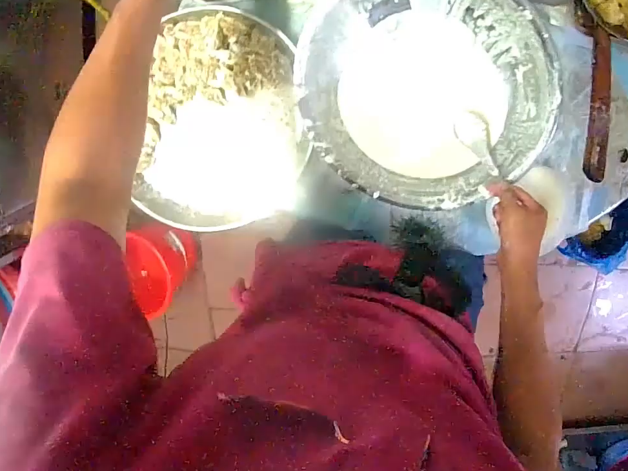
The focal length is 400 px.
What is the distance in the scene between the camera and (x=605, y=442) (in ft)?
4.546

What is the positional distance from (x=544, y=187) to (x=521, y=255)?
10.63 inches

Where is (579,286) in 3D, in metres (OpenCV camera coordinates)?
(1.073, 0.179, 1.332)

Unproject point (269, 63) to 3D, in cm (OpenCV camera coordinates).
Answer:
(-6.9, -27.7, 59.2)

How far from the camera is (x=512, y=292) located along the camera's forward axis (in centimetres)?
42.9

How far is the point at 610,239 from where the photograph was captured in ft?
3.500

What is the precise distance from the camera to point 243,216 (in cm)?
72.8

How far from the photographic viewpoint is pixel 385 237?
0.683m

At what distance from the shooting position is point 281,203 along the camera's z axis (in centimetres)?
70.4

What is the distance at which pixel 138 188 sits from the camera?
2.255ft

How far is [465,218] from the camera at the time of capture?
676 mm

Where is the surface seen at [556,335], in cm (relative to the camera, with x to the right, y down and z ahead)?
(98.0, 37.7, 134.4)

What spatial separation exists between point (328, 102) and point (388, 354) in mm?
394

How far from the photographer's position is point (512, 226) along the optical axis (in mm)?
436
